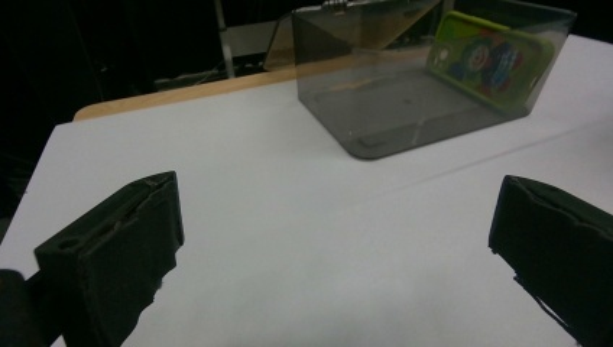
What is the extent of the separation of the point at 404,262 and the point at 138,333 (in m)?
0.16

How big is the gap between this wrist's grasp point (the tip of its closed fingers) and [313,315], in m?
0.10

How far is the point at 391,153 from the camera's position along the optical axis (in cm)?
28.8

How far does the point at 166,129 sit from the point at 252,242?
19.6cm

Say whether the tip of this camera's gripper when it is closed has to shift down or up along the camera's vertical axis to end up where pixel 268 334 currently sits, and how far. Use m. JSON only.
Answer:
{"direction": "down", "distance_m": 0.079}

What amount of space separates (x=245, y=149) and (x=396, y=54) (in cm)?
16.1

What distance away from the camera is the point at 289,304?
18.2cm

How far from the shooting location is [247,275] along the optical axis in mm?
198

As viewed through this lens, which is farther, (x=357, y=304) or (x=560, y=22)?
(x=560, y=22)

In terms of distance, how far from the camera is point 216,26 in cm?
157.9

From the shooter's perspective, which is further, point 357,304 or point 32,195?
point 32,195

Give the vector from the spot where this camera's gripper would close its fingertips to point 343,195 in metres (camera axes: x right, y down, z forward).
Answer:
(0.020, 0.010, 0.138)

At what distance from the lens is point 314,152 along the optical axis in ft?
0.98

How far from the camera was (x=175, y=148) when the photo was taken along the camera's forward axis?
1.031ft

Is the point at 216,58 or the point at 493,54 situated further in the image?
the point at 216,58

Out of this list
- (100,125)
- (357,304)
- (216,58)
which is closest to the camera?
(357,304)

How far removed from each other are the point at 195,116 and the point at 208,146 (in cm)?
7.2

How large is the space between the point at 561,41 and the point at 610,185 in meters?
0.14

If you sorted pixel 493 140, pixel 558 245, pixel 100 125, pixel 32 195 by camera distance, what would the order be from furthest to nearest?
pixel 100 125
pixel 493 140
pixel 32 195
pixel 558 245

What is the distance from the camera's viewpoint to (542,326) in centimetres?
16.7

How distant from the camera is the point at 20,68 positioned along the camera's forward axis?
3.321ft

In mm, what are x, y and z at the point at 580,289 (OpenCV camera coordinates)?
(56, 24, 64)

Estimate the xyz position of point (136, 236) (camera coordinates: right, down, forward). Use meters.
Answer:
(-0.036, 0.013, 0.067)

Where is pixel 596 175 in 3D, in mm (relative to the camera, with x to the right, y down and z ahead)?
(241, 2, 259)

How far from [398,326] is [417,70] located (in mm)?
184

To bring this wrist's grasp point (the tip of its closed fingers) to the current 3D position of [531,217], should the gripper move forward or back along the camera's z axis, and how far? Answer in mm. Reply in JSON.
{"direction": "back", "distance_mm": 38}

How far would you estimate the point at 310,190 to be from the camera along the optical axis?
25.8cm
